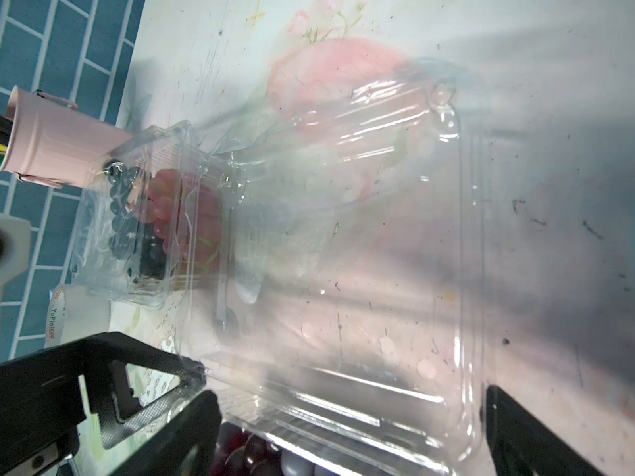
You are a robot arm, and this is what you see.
the spot at pixel (424, 409) vs the spot at pixel (361, 363) closest: the spot at pixel (424, 409)
distance from camera to the spot at pixel (326, 152): 0.206 meters
camera-to-lid near (370, 288) distance: 0.168 meters
farther item, the spot at pixel (332, 417) vs the spot at pixel (258, 247): the spot at pixel (258, 247)
nearer to lens (the spot at pixel (400, 415) / the spot at pixel (582, 166)): the spot at pixel (582, 166)
